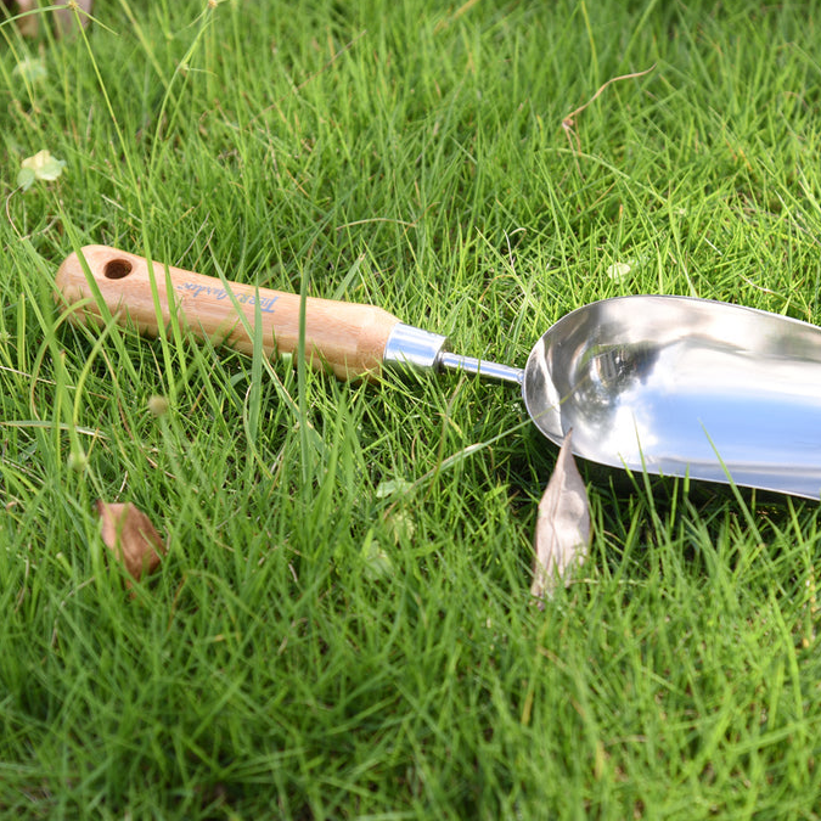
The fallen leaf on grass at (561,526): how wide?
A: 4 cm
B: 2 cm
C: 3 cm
B
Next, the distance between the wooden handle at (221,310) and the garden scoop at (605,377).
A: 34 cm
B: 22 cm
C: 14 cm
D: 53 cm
C
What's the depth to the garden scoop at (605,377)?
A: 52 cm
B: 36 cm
A
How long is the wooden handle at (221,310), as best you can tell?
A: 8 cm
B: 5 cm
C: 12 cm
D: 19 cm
C
